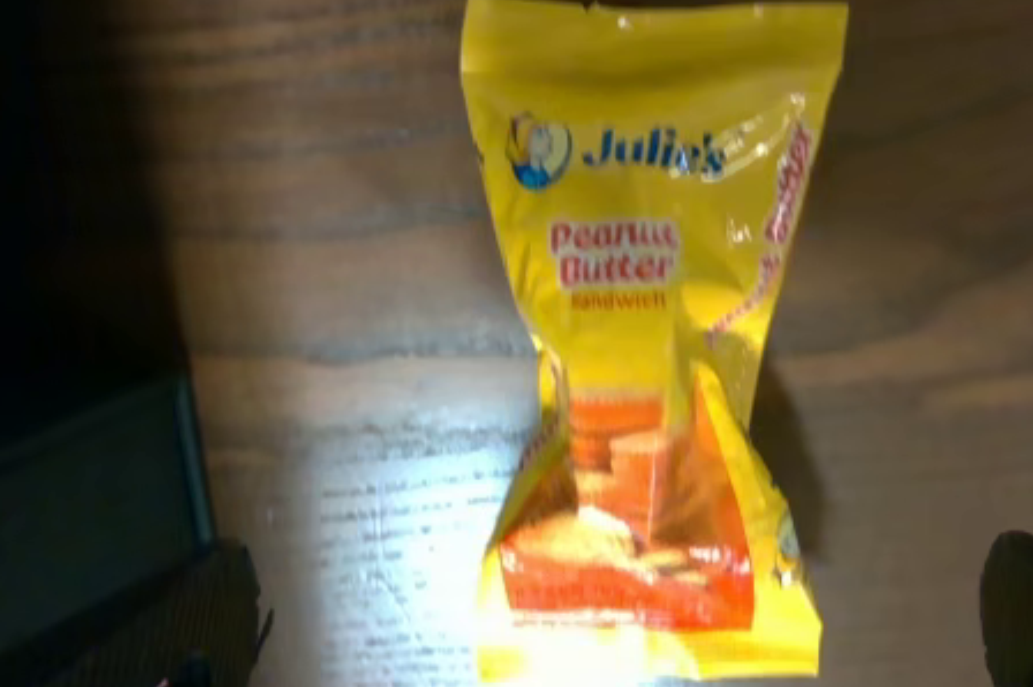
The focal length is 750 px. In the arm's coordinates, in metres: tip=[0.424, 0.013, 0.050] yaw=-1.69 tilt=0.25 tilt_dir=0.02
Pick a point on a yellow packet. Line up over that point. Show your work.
Yellow packet: pixel (649, 111)
Going straight down, the gripper lands at: (616, 490)
Error right in the image ≈ 0.005 m
Error up in the image ≈ 0.063 m
Image right, in the arm's axes = (cos(yaw), sin(yaw)) = (cos(-1.69), sin(-1.69)) = (-0.119, -0.993)
Image up, in the arm's axes = (-sin(yaw), cos(yaw)) = (0.993, -0.119)
Move = error right * image right + error up * image up = 0.005 * (-0.119, -0.993) + 0.063 * (0.993, -0.119) = (0.062, -0.012) m
Target = tip + move = (0.424, 0.013) + (0.062, -0.012) = (0.486, 0.001) m
Distance to move = sqrt(0.062^2 + (-0.012)^2) = 0.063 m
Already lined up (within 0.02 m)? 0.063 >= 0.02, so no
